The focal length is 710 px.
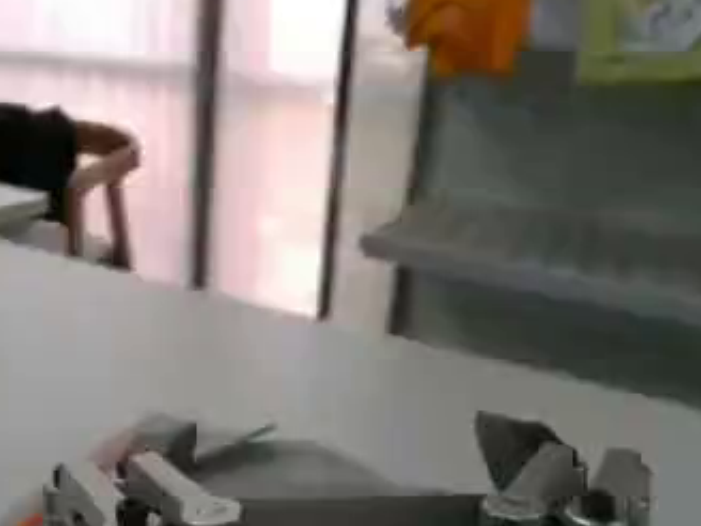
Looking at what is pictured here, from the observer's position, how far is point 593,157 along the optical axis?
4.627 ft

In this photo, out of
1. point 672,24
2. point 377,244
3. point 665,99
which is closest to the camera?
point 672,24

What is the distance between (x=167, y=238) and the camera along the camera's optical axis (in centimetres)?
221.5

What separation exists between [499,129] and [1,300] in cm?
108.4

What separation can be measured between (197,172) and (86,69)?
1.716 ft

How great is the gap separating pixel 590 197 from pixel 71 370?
116.1 cm

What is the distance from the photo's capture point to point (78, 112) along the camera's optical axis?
225.8cm

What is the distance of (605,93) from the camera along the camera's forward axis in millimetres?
1375

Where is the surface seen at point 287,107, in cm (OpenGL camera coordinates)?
(-17.2, 41.3, -190.9)

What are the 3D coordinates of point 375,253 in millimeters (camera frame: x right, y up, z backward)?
(40, 15, -1212)

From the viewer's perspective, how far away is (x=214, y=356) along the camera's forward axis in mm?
561

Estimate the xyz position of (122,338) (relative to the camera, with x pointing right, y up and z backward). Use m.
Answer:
(-0.189, -0.063, -0.579)

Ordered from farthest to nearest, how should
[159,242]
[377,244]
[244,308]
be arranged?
[159,242] > [377,244] > [244,308]

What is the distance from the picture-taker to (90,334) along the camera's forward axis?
0.578 m

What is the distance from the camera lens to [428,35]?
106.8 cm

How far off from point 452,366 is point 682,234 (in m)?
0.936

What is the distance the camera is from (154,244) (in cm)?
224.4

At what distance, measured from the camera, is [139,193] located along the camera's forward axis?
2225 millimetres

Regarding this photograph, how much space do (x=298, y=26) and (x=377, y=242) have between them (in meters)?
0.882

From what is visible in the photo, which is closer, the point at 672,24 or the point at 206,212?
the point at 672,24

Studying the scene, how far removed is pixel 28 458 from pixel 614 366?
4.199 feet

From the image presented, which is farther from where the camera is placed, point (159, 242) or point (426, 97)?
point (159, 242)

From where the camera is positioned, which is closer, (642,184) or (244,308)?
(244,308)
